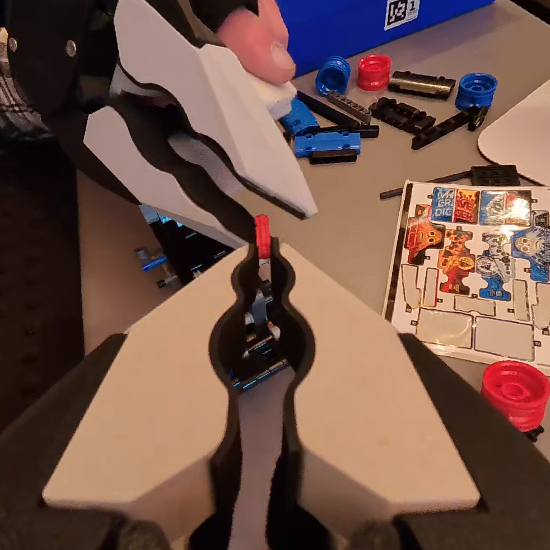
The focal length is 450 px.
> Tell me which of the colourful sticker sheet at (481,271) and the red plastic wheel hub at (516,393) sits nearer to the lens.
the red plastic wheel hub
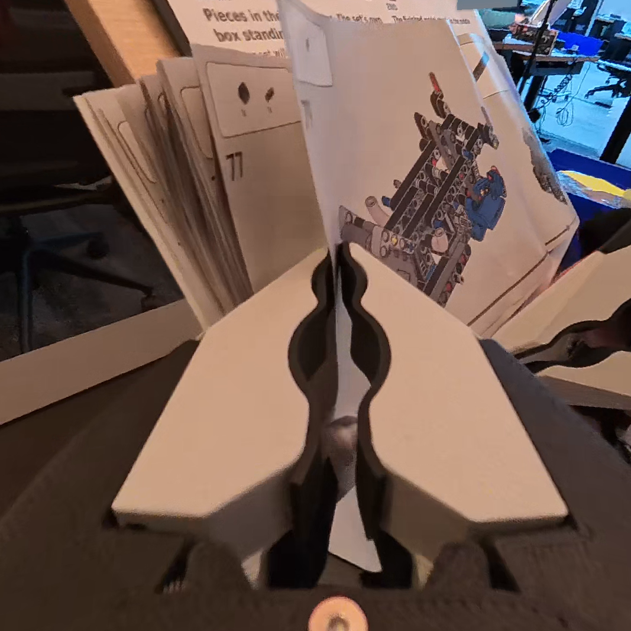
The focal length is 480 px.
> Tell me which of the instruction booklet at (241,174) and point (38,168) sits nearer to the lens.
the instruction booklet at (241,174)
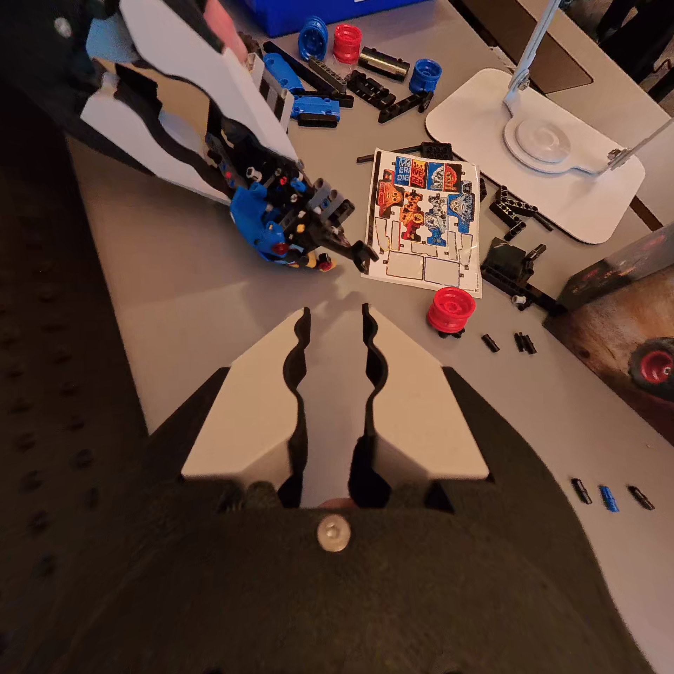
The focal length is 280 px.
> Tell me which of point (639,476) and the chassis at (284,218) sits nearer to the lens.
the chassis at (284,218)
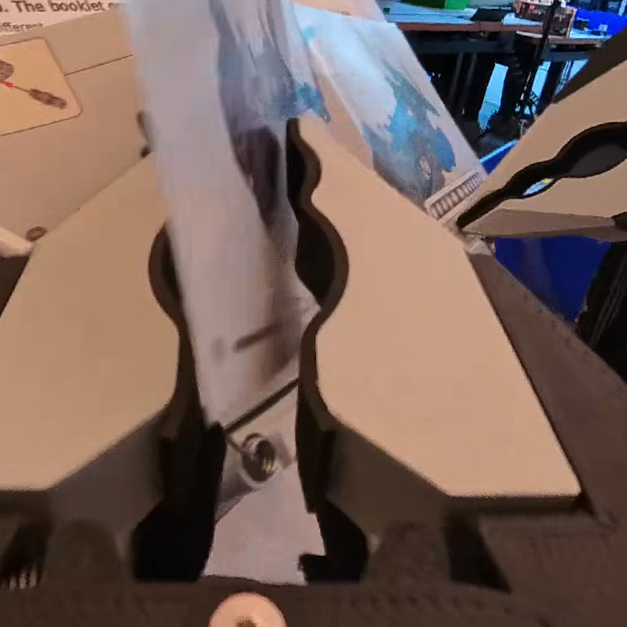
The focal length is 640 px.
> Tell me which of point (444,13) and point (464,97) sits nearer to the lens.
point (444,13)
